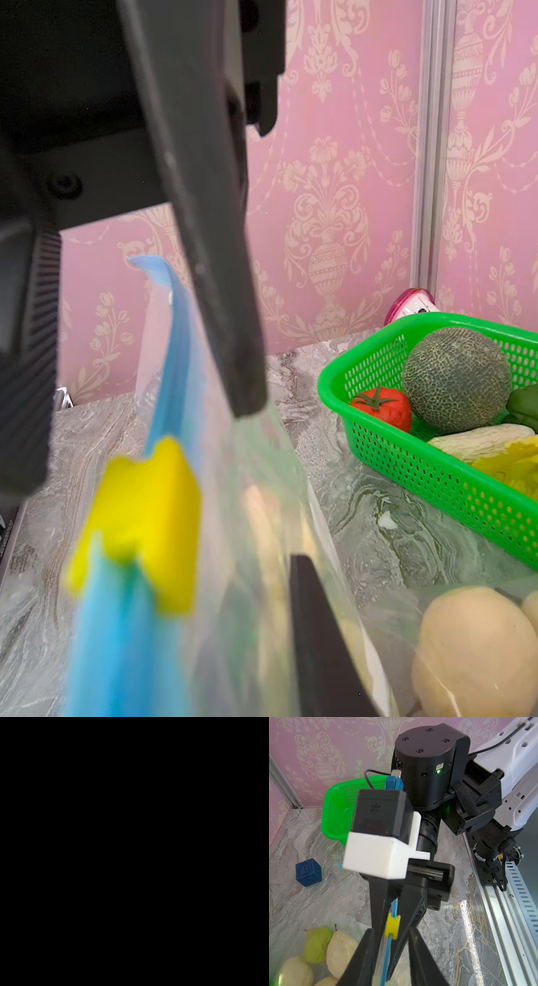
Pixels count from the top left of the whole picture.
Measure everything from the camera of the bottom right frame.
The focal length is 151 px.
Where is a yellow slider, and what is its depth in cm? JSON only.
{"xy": [393, 926], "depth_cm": 12.8}
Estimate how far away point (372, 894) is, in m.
0.15
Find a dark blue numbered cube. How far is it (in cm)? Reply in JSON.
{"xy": [308, 873], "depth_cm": 44.7}
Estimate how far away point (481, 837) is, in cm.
40.8
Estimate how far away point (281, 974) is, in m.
0.30
